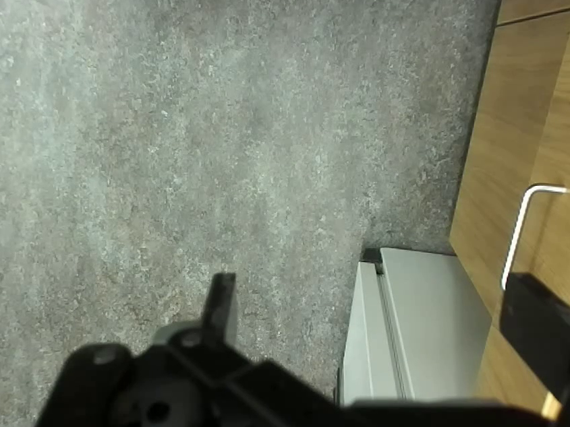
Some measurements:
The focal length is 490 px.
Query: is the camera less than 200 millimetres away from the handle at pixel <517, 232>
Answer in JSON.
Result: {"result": false}
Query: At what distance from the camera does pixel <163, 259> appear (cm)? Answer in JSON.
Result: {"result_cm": 137.8}
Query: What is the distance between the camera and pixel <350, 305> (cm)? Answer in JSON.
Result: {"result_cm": 134.6}
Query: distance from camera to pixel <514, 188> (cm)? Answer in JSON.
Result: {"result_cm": 77.3}
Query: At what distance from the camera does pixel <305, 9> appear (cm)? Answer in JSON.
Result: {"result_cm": 115.2}
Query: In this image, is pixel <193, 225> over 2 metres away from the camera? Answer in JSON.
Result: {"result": false}
